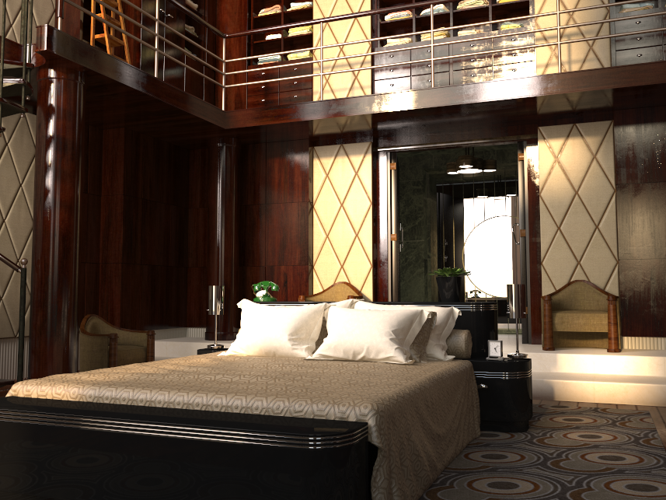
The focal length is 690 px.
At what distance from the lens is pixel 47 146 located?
4470 millimetres

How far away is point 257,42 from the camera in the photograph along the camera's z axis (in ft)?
23.5

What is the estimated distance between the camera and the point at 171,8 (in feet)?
21.4

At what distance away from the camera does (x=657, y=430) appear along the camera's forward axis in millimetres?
3648

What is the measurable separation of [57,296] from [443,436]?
9.14ft

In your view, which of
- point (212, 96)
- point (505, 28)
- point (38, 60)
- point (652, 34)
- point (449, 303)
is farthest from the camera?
point (212, 96)

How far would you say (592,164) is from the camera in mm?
5779

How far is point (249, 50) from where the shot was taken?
7.38 m

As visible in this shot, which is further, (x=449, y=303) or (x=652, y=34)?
(x=652, y=34)

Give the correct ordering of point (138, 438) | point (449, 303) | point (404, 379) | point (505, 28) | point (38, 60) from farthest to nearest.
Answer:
point (505, 28) → point (38, 60) → point (449, 303) → point (404, 379) → point (138, 438)

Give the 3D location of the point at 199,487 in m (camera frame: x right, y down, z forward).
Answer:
(-0.38, 0.68, 1.97)

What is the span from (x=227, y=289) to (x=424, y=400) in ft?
13.6

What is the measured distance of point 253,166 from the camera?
6818 mm

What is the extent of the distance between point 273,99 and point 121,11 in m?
1.74

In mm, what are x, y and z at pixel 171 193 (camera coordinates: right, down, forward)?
(-1602, -562, 6787)

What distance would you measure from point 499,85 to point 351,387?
143 inches

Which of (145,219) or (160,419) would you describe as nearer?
(160,419)

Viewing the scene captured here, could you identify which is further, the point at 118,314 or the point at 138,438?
the point at 118,314

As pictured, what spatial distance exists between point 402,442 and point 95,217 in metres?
4.60

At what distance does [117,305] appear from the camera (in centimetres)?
603

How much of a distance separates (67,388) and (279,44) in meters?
5.46

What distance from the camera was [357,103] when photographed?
5.77 metres

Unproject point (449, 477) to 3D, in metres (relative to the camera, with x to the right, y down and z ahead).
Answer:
(0.44, 0.87, 2.66)
